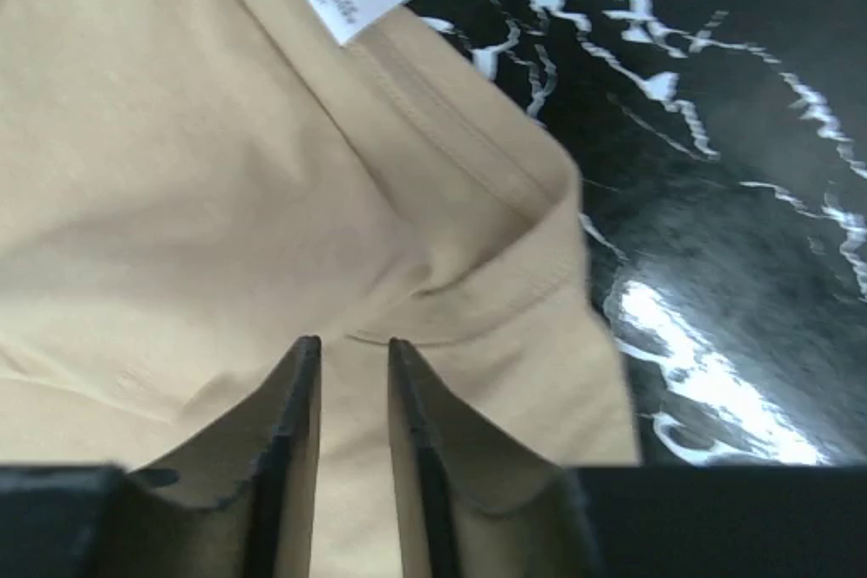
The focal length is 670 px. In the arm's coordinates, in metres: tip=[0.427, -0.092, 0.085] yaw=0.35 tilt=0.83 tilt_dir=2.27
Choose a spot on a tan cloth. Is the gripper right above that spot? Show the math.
Tan cloth: pixel (118, 175)
Going straight down, the gripper lands at: (426, 311)
Offset right in the image ≈ -0.110 m
Offset up in the image ≈ 0.045 m
Image right, in the arm's axes = (cos(yaw), sin(yaw)) = (cos(0.35), sin(0.35)) = (0.939, 0.343)
Image up, in the arm's axes = (-sin(yaw), cos(yaw)) = (-0.343, 0.939)
Move = offset right × image right + offset up × image up = -0.110 × (0.939, 0.343) + 0.045 × (-0.343, 0.939) = (-0.119, 0.005) m
Target = tip + move = (0.427, -0.092) + (-0.119, 0.005) = (0.308, -0.087) m
Distance to move = √((-0.119)² + 0.005²) = 0.119 m
Lined up (within 0.02 m)? 0.119 ≥ 0.02, so no
